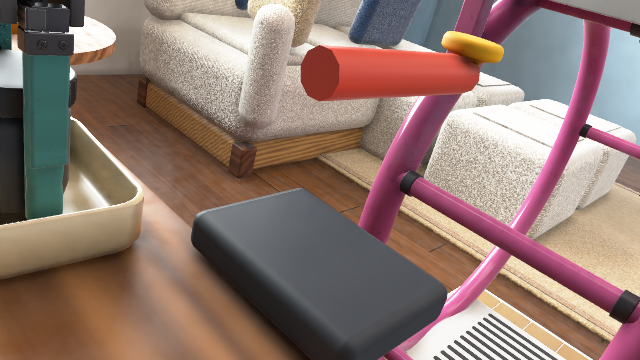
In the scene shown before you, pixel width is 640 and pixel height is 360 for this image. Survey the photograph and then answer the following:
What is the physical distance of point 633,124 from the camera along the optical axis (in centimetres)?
436.9

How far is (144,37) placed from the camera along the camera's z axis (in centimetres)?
242.3

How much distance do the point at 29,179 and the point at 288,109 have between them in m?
1.90

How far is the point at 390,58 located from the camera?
0.856 ft

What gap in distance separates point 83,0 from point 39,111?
2.34 inches

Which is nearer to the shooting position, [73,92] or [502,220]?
[73,92]

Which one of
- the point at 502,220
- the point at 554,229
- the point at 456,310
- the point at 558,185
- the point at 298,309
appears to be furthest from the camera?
the point at 554,229

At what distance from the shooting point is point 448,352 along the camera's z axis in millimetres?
1071

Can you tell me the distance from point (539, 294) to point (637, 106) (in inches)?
130.14

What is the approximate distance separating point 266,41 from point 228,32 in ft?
1.33

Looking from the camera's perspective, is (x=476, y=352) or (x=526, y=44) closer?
(x=476, y=352)

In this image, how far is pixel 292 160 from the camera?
239.1 cm

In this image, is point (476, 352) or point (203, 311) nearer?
point (203, 311)

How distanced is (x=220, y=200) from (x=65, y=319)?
5.612 feet

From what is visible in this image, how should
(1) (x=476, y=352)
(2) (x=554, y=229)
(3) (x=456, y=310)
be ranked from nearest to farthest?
(1) (x=476, y=352) → (3) (x=456, y=310) → (2) (x=554, y=229)

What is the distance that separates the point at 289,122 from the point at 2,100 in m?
1.95

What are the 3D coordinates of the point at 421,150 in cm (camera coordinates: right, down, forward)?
(13.6, -3.9, 67.6)

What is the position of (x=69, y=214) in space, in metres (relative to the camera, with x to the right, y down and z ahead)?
(-0.134, 0.018, 0.271)

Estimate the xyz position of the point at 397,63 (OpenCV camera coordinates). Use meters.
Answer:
(0.040, -0.061, 0.263)

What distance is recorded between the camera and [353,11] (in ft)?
10.39

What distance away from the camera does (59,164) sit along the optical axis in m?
0.27

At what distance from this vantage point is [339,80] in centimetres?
23.1

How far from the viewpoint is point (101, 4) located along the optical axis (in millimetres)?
2697
